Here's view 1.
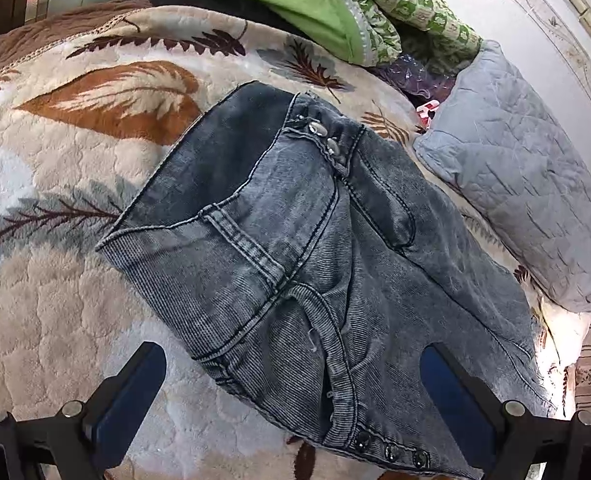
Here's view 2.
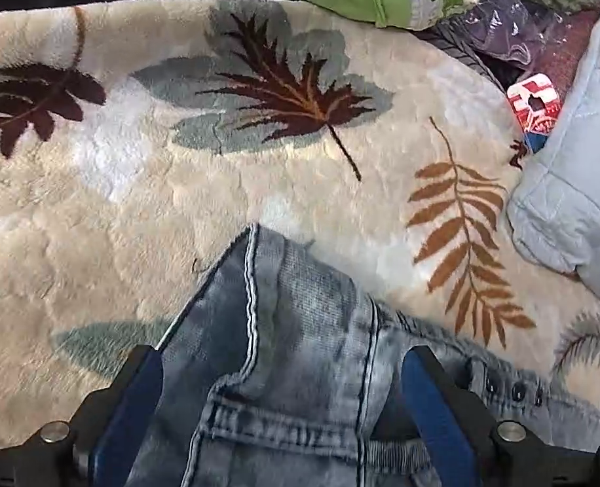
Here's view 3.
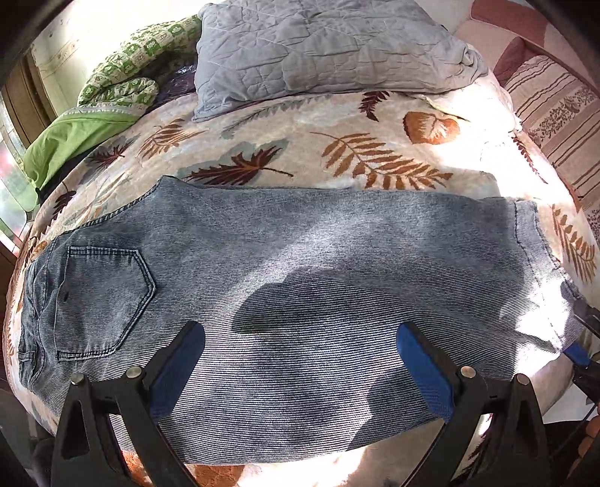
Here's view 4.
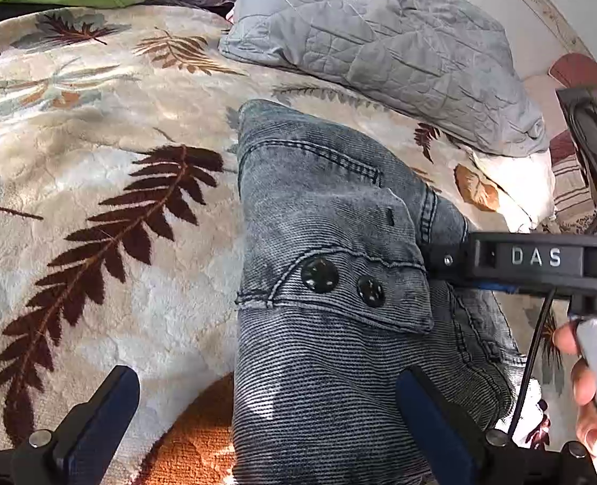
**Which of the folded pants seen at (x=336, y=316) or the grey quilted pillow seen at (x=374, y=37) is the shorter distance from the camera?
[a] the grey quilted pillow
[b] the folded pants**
b

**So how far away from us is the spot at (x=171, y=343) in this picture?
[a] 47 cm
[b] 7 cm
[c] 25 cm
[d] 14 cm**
d

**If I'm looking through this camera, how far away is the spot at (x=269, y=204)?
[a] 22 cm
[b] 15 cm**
b

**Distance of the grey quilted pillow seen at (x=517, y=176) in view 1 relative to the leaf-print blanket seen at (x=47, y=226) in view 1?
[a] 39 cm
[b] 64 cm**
b

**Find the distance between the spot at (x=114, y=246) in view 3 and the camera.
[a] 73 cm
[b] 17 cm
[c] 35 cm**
b

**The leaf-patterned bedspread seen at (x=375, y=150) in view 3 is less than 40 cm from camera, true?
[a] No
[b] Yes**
b

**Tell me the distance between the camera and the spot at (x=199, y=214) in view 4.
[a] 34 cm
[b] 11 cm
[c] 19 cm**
c

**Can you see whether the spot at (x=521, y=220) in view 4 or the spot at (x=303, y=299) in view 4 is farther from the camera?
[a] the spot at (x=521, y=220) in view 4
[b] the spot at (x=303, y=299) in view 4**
a

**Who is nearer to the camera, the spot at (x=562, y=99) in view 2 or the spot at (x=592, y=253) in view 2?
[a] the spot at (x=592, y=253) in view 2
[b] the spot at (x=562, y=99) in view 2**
a

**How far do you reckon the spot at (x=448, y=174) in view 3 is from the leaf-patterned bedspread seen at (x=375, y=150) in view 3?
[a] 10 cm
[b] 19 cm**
a

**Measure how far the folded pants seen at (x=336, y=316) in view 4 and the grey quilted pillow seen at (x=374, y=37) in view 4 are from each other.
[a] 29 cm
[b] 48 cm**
b

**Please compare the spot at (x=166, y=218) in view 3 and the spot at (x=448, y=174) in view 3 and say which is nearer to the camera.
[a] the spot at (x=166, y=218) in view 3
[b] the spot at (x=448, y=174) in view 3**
a

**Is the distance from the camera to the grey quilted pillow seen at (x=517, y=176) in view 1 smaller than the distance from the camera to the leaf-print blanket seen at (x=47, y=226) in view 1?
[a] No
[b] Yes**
a

